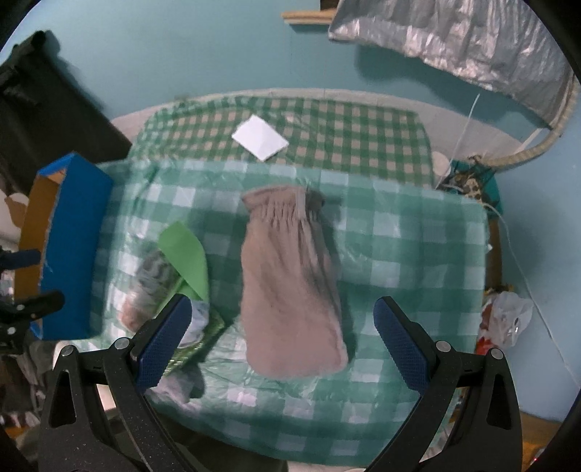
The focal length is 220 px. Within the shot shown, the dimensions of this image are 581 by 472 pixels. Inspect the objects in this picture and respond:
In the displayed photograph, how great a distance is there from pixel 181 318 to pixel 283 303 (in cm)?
12.7

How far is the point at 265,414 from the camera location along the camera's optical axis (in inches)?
8.18

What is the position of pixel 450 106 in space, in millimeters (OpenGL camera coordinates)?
(637, 486, -559)

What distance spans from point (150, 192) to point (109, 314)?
214 mm

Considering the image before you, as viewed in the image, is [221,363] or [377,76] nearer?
[221,363]

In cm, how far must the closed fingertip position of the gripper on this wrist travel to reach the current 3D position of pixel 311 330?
9.8

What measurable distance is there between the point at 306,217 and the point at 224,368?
0.663 feet

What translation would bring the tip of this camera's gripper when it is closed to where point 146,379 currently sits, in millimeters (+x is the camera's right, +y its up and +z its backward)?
(-51, -17, 71)

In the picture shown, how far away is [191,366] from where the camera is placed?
0.235 meters

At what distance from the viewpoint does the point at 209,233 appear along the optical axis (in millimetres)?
280

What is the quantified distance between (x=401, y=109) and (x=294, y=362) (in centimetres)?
85.8

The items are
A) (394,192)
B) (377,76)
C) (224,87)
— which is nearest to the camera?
(394,192)

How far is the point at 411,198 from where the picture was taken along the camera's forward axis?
25.5 cm

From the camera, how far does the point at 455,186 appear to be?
32.37 inches

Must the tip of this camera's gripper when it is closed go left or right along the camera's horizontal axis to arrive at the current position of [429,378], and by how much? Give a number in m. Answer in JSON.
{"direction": "right", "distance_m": 0.050}

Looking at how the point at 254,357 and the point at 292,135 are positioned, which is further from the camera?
the point at 292,135

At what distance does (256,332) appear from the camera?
0.212 meters

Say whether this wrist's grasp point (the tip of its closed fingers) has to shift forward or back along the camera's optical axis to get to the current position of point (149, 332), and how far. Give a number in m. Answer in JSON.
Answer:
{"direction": "back", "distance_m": 0.058}

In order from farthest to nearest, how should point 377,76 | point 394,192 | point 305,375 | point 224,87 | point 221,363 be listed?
point 224,87 → point 377,76 → point 394,192 → point 221,363 → point 305,375

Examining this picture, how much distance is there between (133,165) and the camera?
0.336 metres

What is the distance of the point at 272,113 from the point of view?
704 mm

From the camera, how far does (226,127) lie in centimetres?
75.1

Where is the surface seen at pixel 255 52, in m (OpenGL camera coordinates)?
(-0.084, 0.588, -0.542)

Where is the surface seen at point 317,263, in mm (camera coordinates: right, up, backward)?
(35, -27, -216)

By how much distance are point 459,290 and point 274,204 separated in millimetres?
254

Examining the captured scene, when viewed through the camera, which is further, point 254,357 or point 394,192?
point 394,192

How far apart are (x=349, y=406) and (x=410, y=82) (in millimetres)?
876
